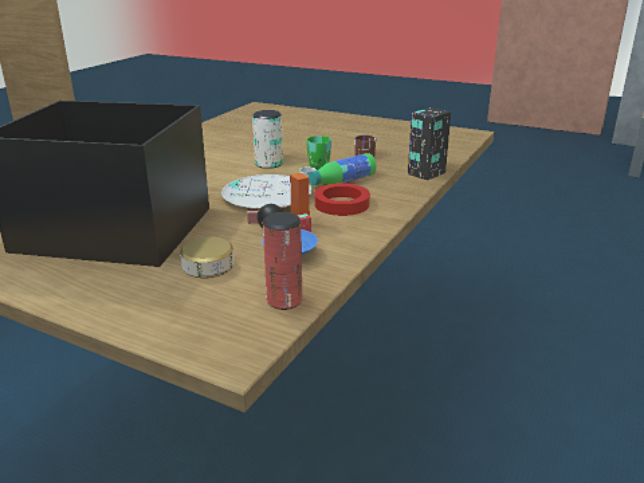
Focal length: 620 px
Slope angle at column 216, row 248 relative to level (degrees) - 1°
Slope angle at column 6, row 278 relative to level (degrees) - 0°
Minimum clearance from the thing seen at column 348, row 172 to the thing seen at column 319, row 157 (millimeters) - 50 millimeters
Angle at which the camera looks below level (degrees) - 27°
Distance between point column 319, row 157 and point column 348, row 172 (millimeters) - 102 millimeters
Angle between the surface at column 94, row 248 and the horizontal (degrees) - 90°
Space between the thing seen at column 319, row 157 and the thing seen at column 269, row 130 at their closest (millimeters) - 59 millimeters
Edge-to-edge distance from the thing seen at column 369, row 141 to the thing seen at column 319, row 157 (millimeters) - 79 millimeters
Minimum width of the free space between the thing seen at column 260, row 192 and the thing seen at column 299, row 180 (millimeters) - 50 millimeters
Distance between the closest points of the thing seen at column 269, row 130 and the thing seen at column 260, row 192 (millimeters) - 75 millimeters
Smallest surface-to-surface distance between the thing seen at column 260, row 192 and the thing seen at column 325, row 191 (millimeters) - 11 millimeters
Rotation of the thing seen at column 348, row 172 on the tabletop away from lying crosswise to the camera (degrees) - 35°
